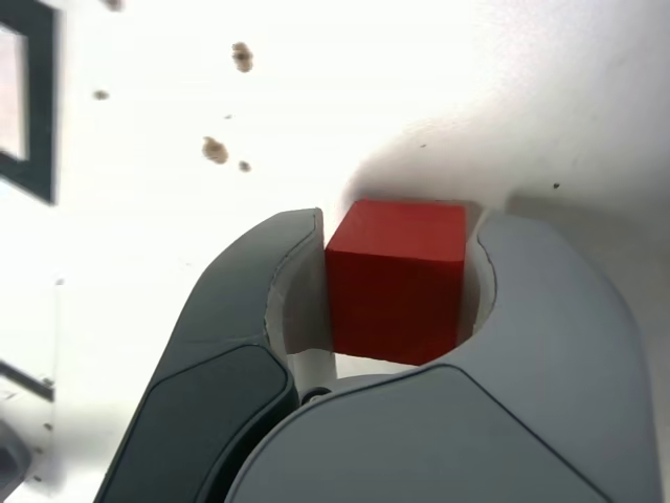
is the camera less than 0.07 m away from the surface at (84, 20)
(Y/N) N.
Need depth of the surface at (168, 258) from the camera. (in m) 0.21 m.
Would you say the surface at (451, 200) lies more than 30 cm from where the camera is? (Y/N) N.
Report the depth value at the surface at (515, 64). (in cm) 13 cm.
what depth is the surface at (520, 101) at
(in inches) 5 in.
